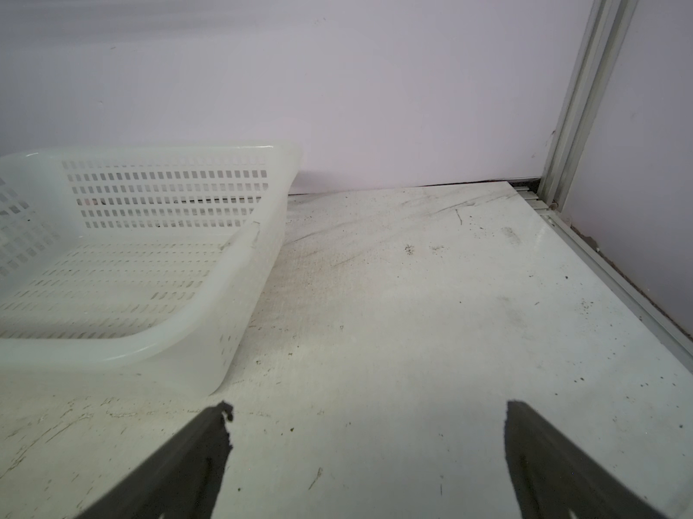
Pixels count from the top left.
Looking through the camera, the point at [659, 272] is about 29.4cm away.
Straight-line distance, the point at [97, 261] to the point at [591, 174]: 64.1cm.
From the lens, the point at [316, 190] is about 46.1cm away.
Looking through the camera, the point at [330, 225] is about 38.7cm away.
Of the point at [340, 419] and the point at [591, 174], the shallower in depth is the point at [340, 419].
The camera is separated from the point at [503, 67] by 36.7cm.
The point at [97, 261] has a depth from the camera of 36.0cm.
